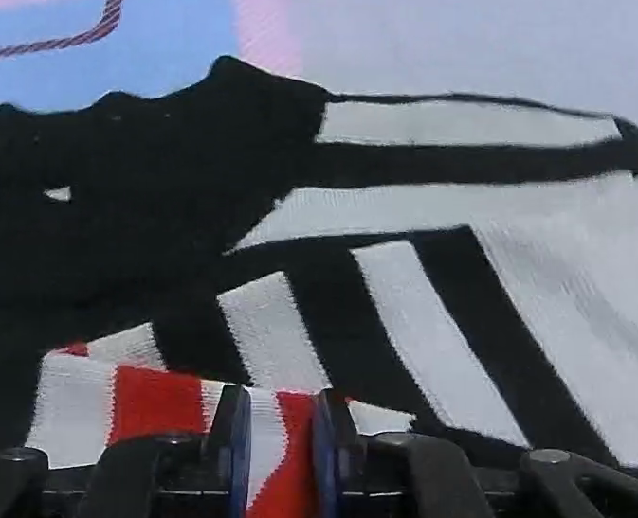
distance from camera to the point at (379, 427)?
14.7 cm
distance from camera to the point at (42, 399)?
15.7 cm
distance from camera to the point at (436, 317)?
18.2 cm
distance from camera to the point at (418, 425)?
16.0 cm
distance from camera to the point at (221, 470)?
9.7 cm
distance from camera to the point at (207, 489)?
9.2 cm
